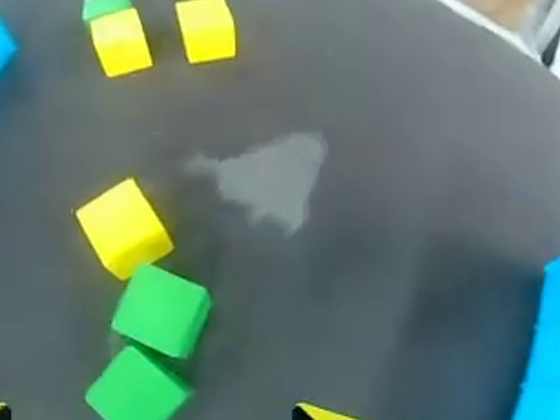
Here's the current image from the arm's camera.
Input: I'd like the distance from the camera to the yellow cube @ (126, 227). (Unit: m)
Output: 0.149 m
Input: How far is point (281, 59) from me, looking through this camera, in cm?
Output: 23.4 cm
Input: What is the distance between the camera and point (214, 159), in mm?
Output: 199 mm
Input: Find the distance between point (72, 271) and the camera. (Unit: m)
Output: 0.167 m
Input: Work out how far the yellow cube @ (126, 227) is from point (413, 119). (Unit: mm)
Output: 177 mm
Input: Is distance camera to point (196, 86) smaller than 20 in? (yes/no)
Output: Yes
